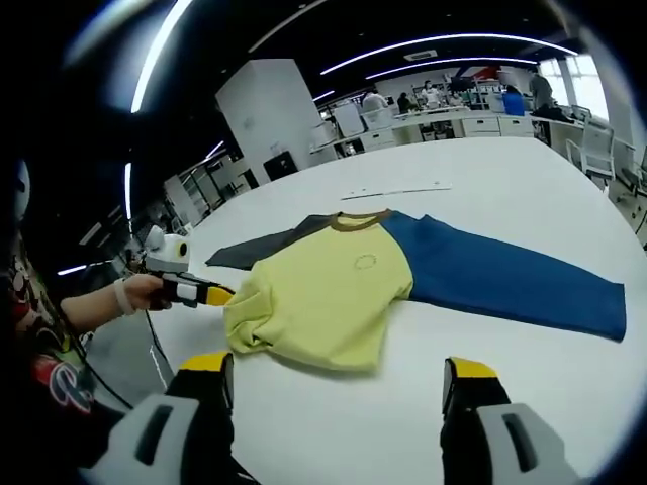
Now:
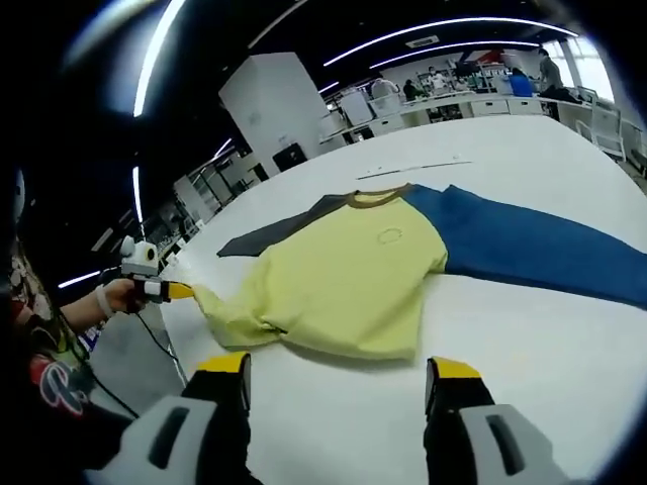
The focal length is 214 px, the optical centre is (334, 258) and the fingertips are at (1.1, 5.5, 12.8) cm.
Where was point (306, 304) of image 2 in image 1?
[289, 320]
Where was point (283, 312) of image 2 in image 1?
[270, 326]
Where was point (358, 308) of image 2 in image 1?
[332, 327]
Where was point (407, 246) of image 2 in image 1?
[379, 272]
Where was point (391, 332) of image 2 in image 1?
[358, 349]
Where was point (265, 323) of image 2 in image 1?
[255, 336]
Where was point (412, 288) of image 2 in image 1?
[379, 312]
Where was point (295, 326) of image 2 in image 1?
[279, 340]
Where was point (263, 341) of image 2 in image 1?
[251, 349]
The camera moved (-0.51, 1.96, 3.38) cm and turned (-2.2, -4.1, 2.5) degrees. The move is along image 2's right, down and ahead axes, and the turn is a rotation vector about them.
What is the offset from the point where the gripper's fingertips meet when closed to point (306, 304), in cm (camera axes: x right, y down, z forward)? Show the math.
Same point in image 1: (289, 320)
Lens distortion: small
Without the rotation = (289, 320) rotated by (2.2, 4.1, -2.5) degrees = (308, 312)
Parallax in y = 312 − 304 = 8 px, too small to triangulate
Depth ≈ 19.8 cm
Right of the camera ≈ -2.7 cm
Down from the camera ≈ 4.4 cm
Offset = (right, down, depth) − fingertips = (-2.7, 4.4, 19.8) − (1.1, 5.5, 12.8) = (-3.8, -1.1, 7.0) cm
Would closing now pinch that exact spot? no
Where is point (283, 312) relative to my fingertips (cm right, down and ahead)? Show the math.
Same point in image 1: (270, 326)
Lens distortion: small
Without the rotation = (270, 326) rotated by (2.2, 4.1, -2.5) degrees = (290, 318)
Parallax in x = 290 − 283 = 7 px, too small to triangulate
Depth ≈ 20.5 cm
Right of the camera ≈ -5.1 cm
Down from the camera ≈ 5.5 cm
Offset = (right, down, depth) − fingertips = (-5.1, 5.5, 20.5) − (1.1, 5.5, 12.8) = (-6.2, 0.0, 7.7) cm
Would closing now pinch that exact spot? no
